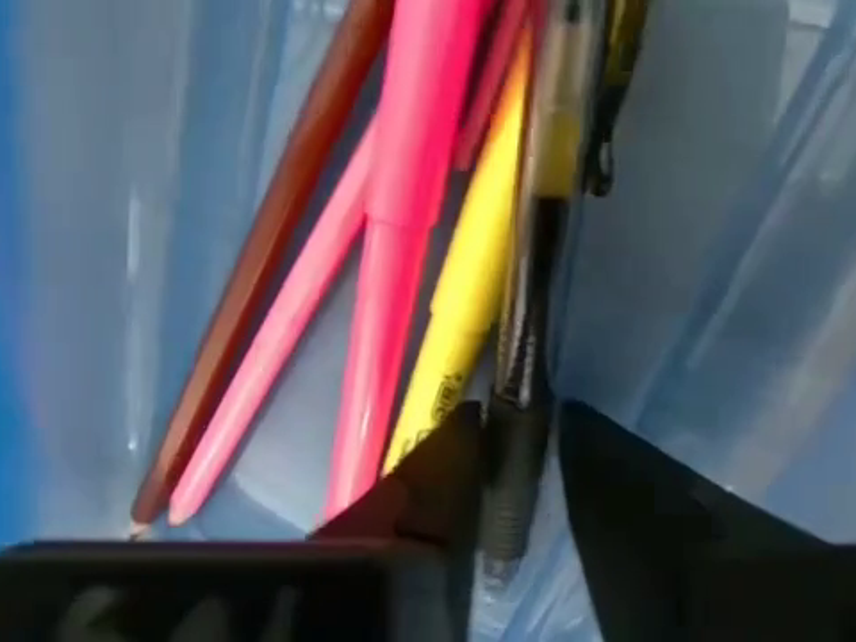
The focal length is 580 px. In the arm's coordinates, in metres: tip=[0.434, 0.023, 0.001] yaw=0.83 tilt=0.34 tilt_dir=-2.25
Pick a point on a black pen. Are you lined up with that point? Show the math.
Black pen: pixel (519, 382)
Going straight down, the gripper lands at: (520, 421)
Offset right in the picture ~ 0.003 m
Offset up in the picture ~ 0.015 m
Picture right, in the arm's axes = (cos(yaw), sin(yaw)) = (cos(0.83), sin(0.83)) = (0.675, 0.738)
Picture up, in the arm's axes = (-sin(yaw), cos(yaw)) = (-0.738, 0.675)
Move = offset right * picture right + offset up * picture up = 0.003 * (0.675, 0.738) + 0.015 * (-0.738, 0.675) = (-0.009, 0.012) m
Goal = tip + move = (0.434, 0.023) + (-0.009, 0.012) = (0.425, 0.035) m
Length of the move = sqrt((-0.009)**2 + 0.012**2) = 0.015 m
Lined up (within 0.02 m)? 0.015 < 0.02, so yes
